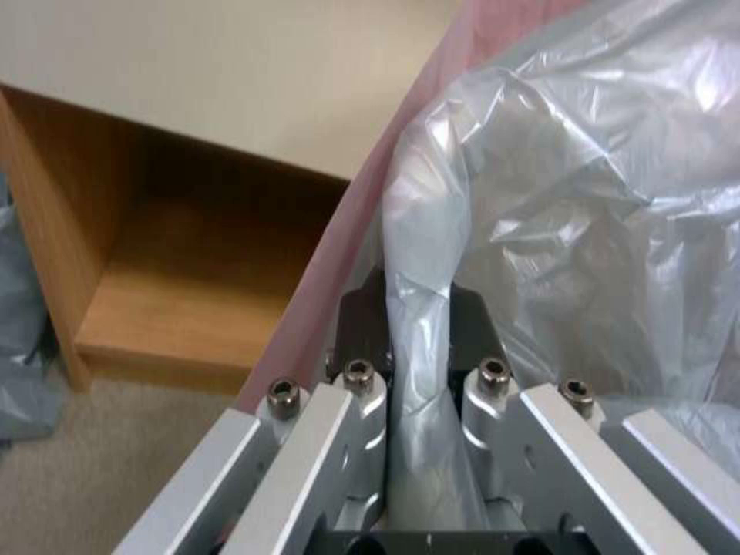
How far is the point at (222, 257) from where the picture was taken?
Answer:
49.1 centimetres
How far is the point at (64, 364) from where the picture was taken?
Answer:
41.4 centimetres
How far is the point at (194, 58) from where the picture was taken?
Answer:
23.5 centimetres
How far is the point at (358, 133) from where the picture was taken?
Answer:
27.6 centimetres
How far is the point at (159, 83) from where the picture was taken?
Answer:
24.2 centimetres
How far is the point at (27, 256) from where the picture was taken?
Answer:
34.2 centimetres
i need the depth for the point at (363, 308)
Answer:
12.0 centimetres
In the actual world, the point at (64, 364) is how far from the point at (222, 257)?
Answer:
19.1 centimetres
